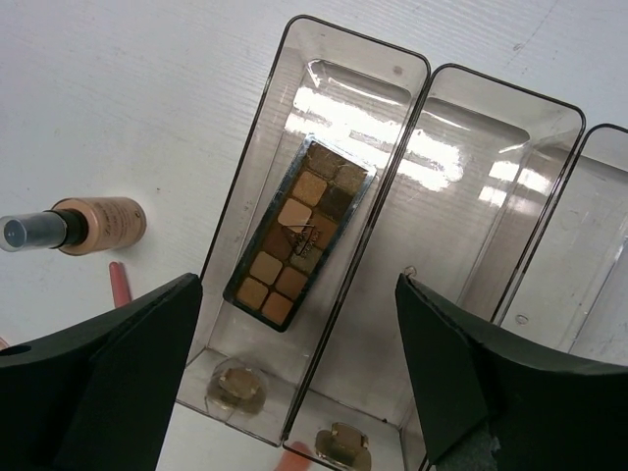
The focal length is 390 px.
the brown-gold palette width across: 5 centimetres
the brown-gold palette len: 13 centimetres
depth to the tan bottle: 23 centimetres
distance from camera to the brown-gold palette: 26 centimetres
